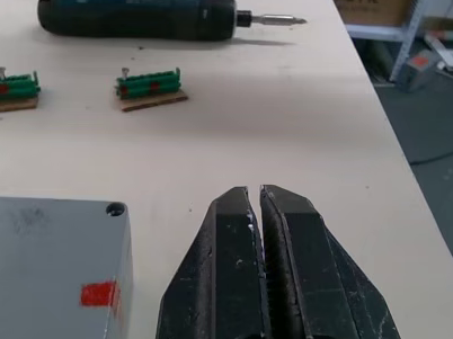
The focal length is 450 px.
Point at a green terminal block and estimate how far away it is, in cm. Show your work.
Location: (165, 81)
Edges: (117, 84), (179, 83)
Size in pixels = sqrt((179 - 117)^2 + (84 - 83)^2) = 62 px
True size: about 4.6 cm
Depth = focal length * true size / size in pixels = 450 * 4.6 / 62 = 33.4 cm
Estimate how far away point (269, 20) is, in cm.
42.4
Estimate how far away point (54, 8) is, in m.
0.369
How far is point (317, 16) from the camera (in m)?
0.468
